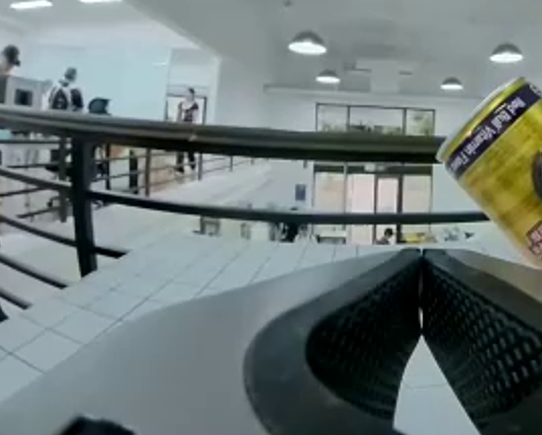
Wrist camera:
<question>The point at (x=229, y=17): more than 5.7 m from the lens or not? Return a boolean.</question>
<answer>false</answer>
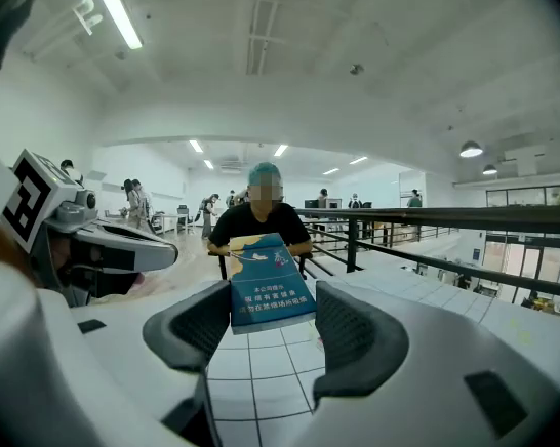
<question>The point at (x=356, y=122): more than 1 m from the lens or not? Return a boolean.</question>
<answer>true</answer>
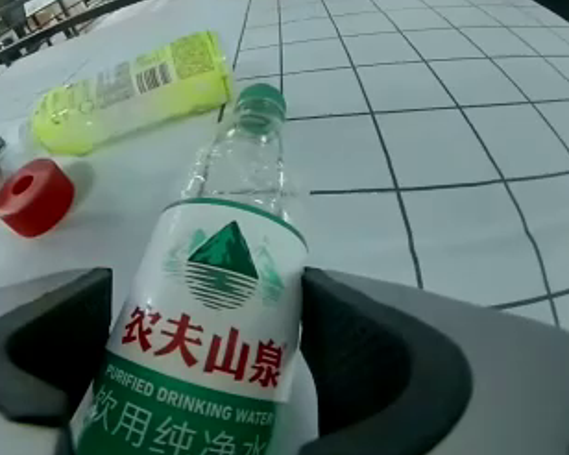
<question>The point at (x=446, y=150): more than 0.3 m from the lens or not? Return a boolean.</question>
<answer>false</answer>
